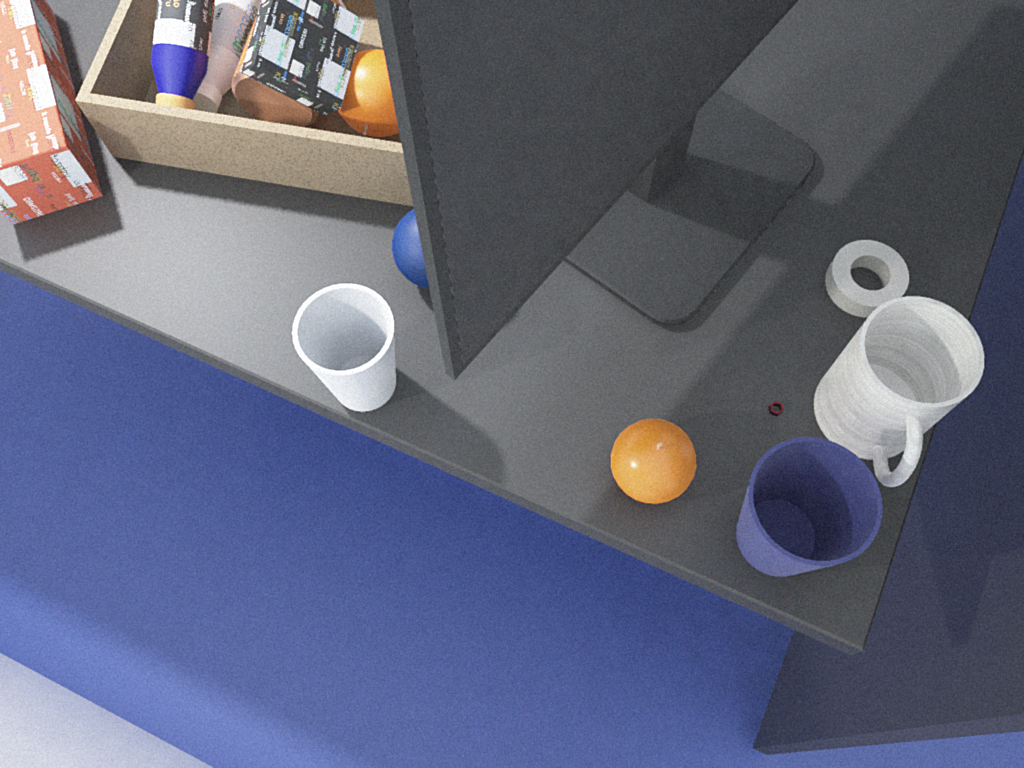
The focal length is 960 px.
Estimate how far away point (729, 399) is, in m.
0.744
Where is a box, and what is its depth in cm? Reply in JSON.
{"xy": [304, 50], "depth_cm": 74.9}
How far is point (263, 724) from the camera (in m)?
1.325
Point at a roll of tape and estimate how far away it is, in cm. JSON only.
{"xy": [874, 261], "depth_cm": 77.5}
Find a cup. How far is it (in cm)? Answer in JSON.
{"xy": [349, 343], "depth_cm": 73.8}
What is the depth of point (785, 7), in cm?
74.2
